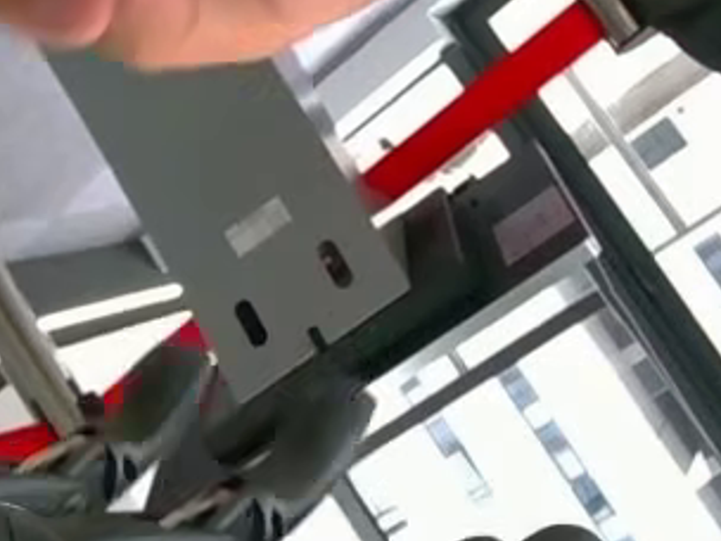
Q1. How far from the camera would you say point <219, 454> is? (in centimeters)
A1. 95 centimetres

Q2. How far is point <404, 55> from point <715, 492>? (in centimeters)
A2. 185 centimetres

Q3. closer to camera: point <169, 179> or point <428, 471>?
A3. point <169, 179>

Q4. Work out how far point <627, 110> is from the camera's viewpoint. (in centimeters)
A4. 352 centimetres

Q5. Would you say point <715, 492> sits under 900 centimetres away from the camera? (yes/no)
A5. yes

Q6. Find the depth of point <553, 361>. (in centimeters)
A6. 374 centimetres

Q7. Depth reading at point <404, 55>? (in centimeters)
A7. 350 centimetres

